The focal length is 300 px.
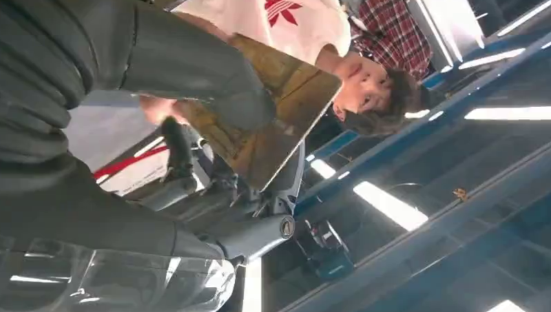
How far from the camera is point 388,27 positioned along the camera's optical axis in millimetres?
2109

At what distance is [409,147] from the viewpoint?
4.253 m

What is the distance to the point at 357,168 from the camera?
4.310 meters

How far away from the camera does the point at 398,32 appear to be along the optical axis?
213.8cm

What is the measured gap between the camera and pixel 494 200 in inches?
92.63

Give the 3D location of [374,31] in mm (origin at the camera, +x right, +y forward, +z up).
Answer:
(682, 2069, 863)

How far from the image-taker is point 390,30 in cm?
211.3

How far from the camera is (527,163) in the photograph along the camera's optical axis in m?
2.324

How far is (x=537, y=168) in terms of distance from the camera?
2315 mm

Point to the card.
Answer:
(271, 128)
